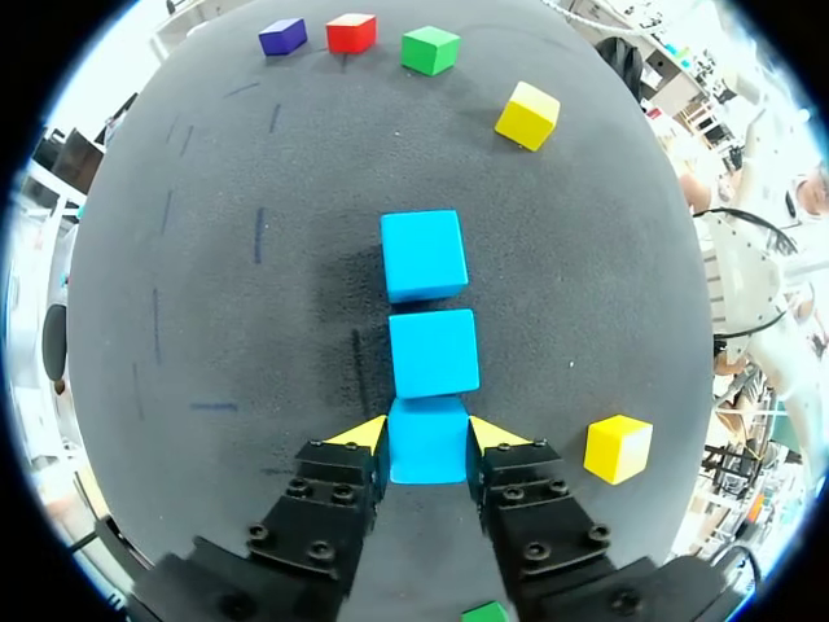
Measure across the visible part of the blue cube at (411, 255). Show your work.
True size ≈ 2.9 cm
Endpoints: (383, 259), (463, 250)
Apparent size = √((463 − 383)² + (259 − 250)²) = 81 px
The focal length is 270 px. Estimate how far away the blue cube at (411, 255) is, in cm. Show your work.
Distance = focal length × true size ÷ apparent size = 270 × 2.9 ÷ 81 = 9.7 cm
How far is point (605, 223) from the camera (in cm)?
14.7
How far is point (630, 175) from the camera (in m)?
0.16
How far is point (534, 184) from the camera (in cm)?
14.1
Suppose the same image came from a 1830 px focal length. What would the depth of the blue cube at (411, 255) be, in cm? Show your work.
Distance = focal length × true size ÷ apparent size = 1830 × 2.9 ÷ 81 = 65.5 cm
